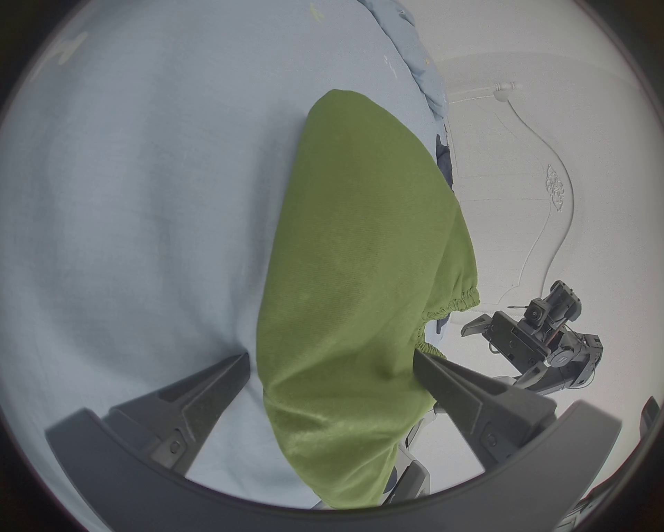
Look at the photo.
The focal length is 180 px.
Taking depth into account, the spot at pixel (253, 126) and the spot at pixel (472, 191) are 103.5 centimeters apart.
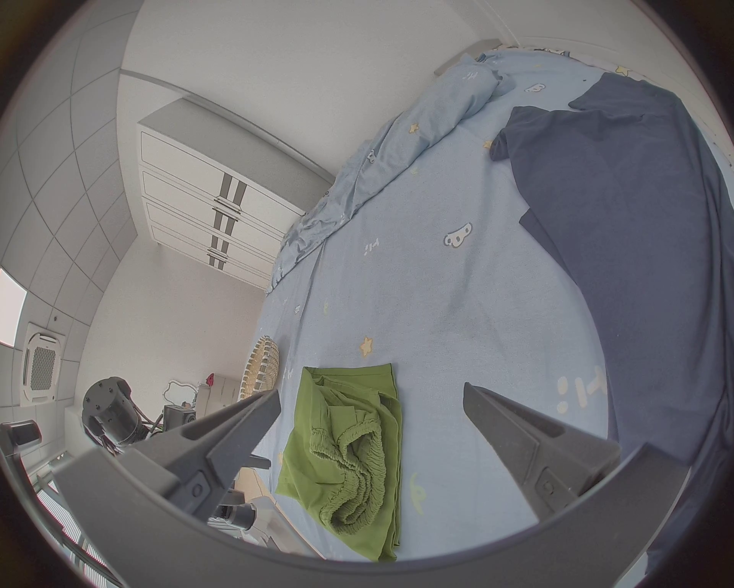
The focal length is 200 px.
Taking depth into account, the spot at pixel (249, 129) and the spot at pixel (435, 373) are 198.4 centimeters apart.
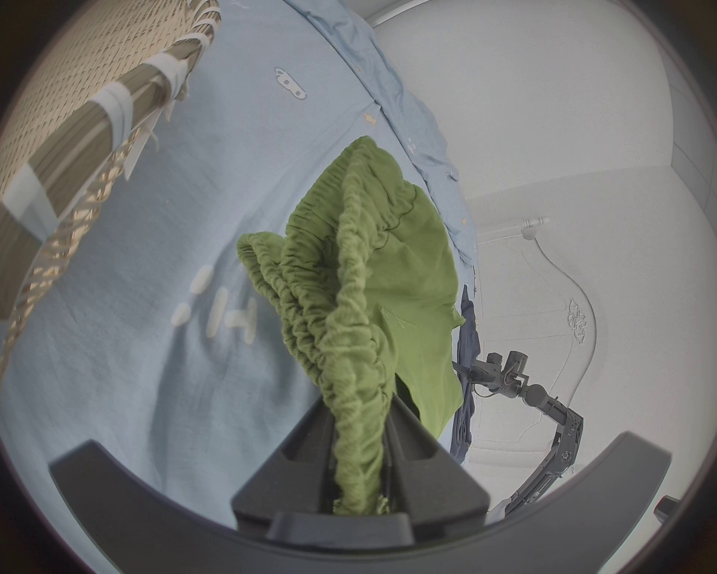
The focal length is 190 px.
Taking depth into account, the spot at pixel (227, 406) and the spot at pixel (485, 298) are 122.9 centimeters apart.
